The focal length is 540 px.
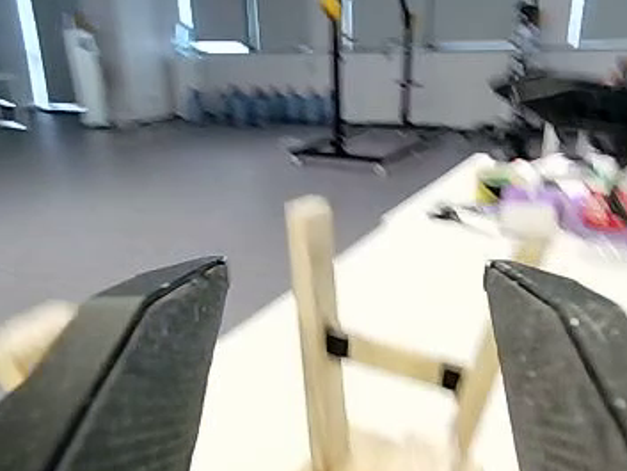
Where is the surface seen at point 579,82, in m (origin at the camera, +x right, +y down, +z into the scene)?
(0.169, -0.097, 0.329)

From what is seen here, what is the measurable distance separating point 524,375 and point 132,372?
2.17 inches

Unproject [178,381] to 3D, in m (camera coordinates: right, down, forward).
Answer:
(-0.019, 0.021, 0.080)

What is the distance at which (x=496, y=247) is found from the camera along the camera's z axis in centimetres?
89.0

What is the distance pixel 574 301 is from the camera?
70 mm

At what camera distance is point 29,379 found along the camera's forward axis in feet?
0.208

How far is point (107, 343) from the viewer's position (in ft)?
0.222

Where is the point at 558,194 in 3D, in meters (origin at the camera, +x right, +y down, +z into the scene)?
(0.431, -0.072, 0.908)

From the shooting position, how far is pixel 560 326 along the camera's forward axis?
0.219 feet

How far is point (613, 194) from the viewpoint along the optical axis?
84.4 cm

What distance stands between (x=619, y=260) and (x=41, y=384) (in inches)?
35.87

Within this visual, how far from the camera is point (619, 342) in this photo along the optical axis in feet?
0.205

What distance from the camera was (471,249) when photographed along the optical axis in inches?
34.89

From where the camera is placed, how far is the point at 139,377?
0.069 metres
